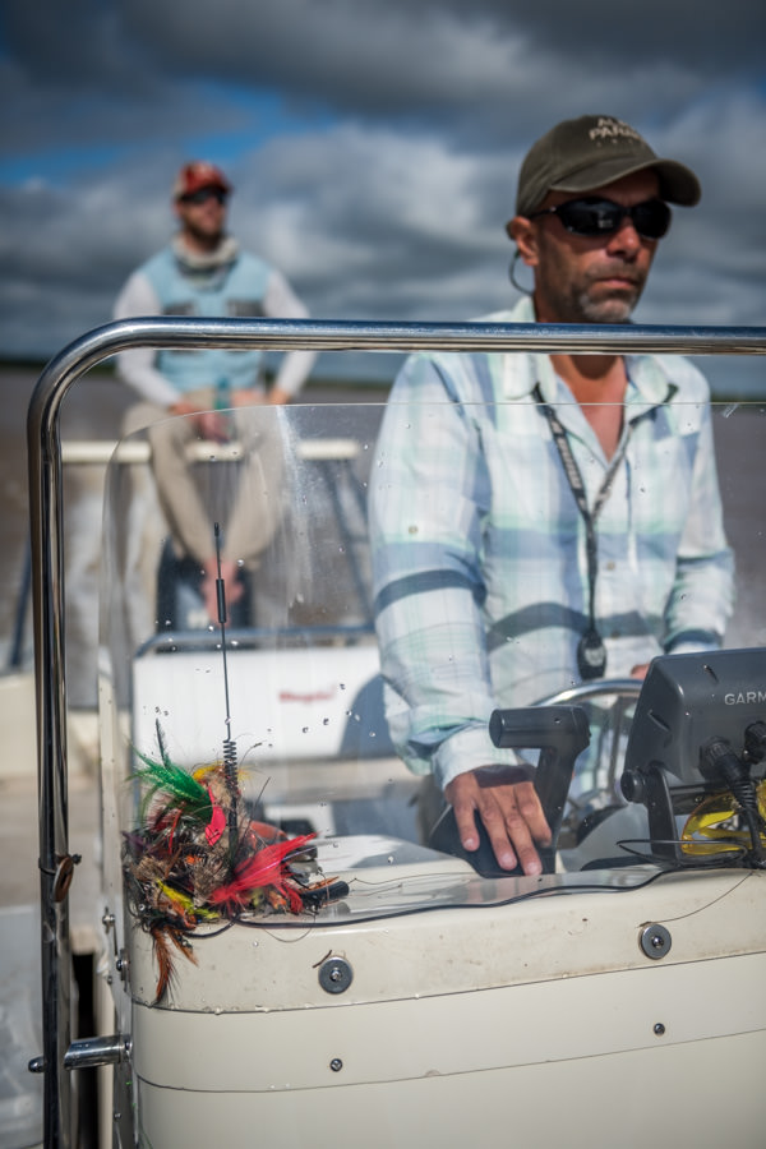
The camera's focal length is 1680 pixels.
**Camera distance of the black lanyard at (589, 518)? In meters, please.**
1.86 metres

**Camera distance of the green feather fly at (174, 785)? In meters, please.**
1.62 metres

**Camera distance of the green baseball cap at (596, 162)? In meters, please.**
2.28 metres

